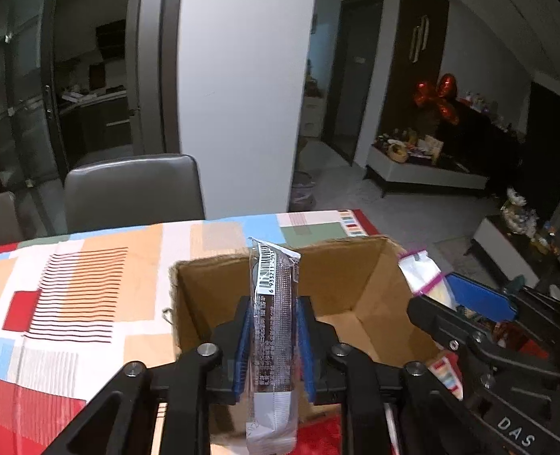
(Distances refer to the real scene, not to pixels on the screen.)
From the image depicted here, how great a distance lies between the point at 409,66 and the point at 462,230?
168.2cm

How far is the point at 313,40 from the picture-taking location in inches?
119.00

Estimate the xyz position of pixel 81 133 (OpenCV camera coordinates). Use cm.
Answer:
(-262.0, -130.7, 230.7)

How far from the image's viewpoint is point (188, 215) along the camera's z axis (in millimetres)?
534

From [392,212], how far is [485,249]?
908 mm

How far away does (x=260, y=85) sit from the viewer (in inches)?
40.71

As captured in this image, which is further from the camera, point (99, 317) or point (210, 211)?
point (210, 211)

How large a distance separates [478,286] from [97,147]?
3697 mm

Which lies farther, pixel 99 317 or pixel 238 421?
pixel 99 317

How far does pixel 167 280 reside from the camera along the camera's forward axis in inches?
14.46

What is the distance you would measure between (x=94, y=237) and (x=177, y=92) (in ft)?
2.726

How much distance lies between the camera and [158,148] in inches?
46.53

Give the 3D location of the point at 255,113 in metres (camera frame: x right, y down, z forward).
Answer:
(-0.118, -0.561, 1.117)

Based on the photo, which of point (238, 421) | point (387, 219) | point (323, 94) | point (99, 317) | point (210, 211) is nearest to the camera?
point (238, 421)

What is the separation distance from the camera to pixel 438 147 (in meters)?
2.040

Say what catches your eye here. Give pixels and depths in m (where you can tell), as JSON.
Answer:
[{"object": "long brown snack bar", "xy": [272, 338], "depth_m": 0.100}, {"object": "colourful patchwork cloth", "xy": [58, 289]}, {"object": "open cardboard box", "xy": [362, 289], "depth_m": 0.319}]

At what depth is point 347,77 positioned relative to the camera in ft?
8.520

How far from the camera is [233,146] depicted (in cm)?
120.0
